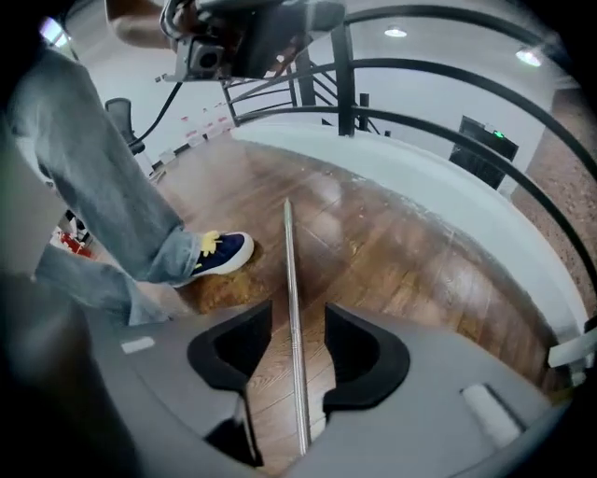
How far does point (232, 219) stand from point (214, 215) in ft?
0.333

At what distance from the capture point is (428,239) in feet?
0.933

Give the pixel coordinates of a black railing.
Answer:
(438, 70)

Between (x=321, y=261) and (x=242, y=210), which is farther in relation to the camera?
(x=242, y=210)

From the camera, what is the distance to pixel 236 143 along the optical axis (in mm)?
1139

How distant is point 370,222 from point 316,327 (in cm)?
28.0

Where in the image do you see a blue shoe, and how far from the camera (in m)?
[219,251], 0.282 m

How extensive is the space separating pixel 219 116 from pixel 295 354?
297.2 centimetres

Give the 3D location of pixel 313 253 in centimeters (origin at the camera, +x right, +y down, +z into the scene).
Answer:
(3.5, 4.1, 31.4)

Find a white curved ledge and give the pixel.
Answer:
(449, 186)

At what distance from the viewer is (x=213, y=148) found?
124.1cm

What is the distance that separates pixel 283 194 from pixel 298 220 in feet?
0.472

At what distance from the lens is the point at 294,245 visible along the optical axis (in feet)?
1.100

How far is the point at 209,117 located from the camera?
166.4 cm

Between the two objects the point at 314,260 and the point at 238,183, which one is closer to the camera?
the point at 314,260

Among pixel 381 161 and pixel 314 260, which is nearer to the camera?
pixel 314 260

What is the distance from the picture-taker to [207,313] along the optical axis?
25.2 cm

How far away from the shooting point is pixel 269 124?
38.17 inches

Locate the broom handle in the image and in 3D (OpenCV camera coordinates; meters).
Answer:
(291,272), at (-0.014, 0.077, 0.288)

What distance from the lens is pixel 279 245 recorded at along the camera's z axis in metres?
0.341

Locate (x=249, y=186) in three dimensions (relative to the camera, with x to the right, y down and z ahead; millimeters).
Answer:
(-202, -203, 549)
